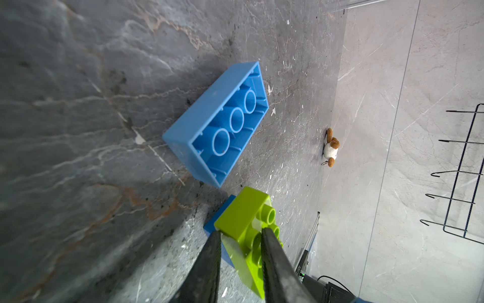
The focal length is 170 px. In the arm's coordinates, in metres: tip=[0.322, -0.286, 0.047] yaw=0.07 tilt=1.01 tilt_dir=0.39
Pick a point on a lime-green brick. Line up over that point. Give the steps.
Lime-green brick: at (243, 222)
Where the gripper would land: (241, 240)
Error right in the image ~ 0.003 m
Error up in the image ~ 0.009 m
Image right, in the arm's axes = (cos(yaw), sin(yaw)) = (cos(0.07), sin(0.07)) = (0.998, 0.070)
Image up, in the arm's axes = (-sin(yaw), cos(yaw)) = (-0.070, 0.998)
Move = error right * image right + error up * image up = 0.003 * (0.998, 0.070) + 0.009 * (-0.070, 0.998) = (0.002, 0.009) m
New position = tip + move = (0.322, -0.286) + (0.002, 0.009) = (0.324, -0.277) m
Distance to move = sqrt(0.002**2 + 0.009**2) = 0.009 m
Lined up already (within 0.02 m)? 0.009 < 0.02, so yes
